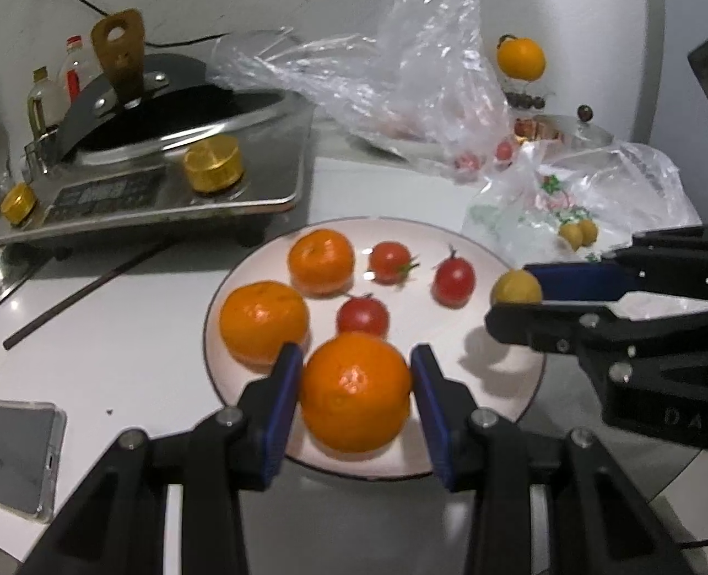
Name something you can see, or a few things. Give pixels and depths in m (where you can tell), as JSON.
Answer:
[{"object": "induction cooker", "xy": [163, 188], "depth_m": 0.203}, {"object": "bench", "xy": [135, 354], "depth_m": 0.178}, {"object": "crumpled clear bag", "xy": [411, 78]}, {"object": "large orange", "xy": [354, 391], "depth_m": 0.102}, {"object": "chopstick", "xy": [85, 293], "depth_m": 0.220}, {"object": "plate", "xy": [518, 399], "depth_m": 0.130}]

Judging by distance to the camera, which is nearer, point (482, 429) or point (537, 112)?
point (482, 429)

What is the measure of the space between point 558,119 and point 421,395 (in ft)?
1.76

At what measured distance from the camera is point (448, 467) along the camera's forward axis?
0.07 meters

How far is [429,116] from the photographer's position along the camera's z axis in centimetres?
34.9

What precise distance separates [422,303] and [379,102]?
284mm

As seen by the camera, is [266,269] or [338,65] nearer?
[266,269]

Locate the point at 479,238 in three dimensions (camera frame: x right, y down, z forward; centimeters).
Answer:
(10.1, -3.9, 25.7)

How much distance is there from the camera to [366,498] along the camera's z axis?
0.12 m

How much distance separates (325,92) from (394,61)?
9.7 cm

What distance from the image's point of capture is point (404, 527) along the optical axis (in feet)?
0.37

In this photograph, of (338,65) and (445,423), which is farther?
(338,65)

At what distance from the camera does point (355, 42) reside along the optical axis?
15.44 inches

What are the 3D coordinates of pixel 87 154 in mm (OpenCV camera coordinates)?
(-266, -128, 238)

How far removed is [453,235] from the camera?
0.22m

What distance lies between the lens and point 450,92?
13.10 inches

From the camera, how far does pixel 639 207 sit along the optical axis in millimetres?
281

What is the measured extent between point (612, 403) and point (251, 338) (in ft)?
0.45
